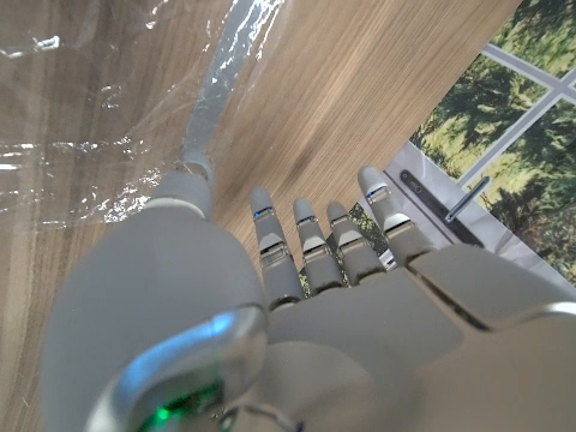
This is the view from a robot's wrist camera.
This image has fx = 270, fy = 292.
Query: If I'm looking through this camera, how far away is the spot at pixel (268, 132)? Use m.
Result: 0.21 meters
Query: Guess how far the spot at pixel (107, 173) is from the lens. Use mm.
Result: 162 millimeters
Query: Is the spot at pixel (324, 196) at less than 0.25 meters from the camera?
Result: no
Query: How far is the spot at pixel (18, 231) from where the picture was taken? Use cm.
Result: 16 centimeters
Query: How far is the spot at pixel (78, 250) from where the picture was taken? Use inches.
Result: 7 inches
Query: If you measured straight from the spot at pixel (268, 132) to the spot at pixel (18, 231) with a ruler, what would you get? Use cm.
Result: 16 centimeters
